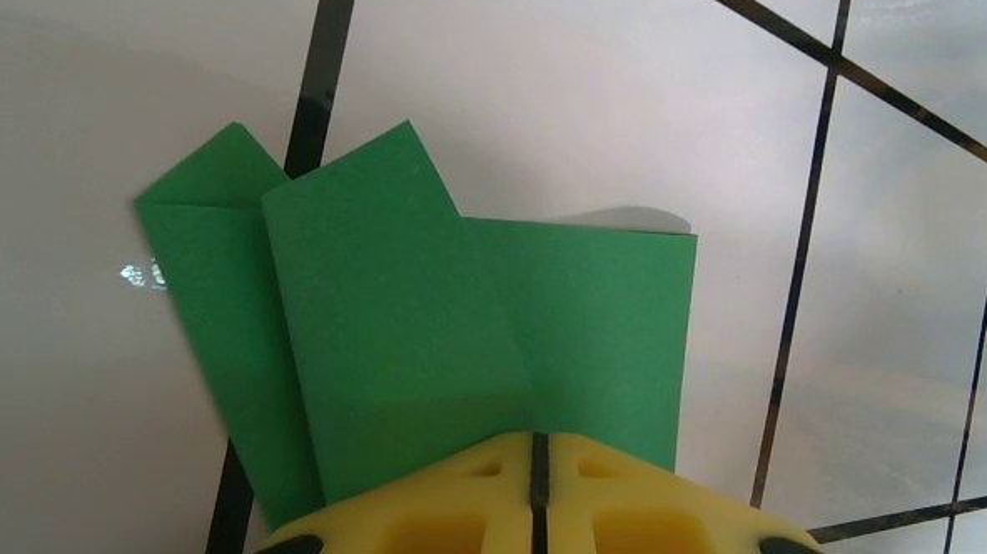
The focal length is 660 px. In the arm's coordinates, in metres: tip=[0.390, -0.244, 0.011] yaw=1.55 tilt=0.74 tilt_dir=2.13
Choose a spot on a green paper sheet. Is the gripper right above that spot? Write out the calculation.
Green paper sheet: at (420, 322)
Where the gripper would land: (528, 457)
Error right in the picture ≈ -0.018 m
Error up in the picture ≈ 0.024 m
Picture right, in the arm's axes = (cos(yaw), sin(yaw)) = (cos(1.55), sin(1.55)) = (0.021, 1.000)
Picture up, in the arm's axes = (-sin(yaw), cos(yaw)) = (-1.000, 0.021)
Move = error right × picture right + error up × picture up = -0.018 × (0.021, 1.000) + 0.024 × (-1.000, 0.021) = (-0.024, -0.017) m
Goal = tip + move = (0.390, -0.244) + (-0.024, -0.017) = (0.366, -0.261) m
Length of the move = √((-0.024)² + (-0.017)²) = 0.029 m
Lined up (within 0.02 m)? 0.029 ≥ 0.02, so no
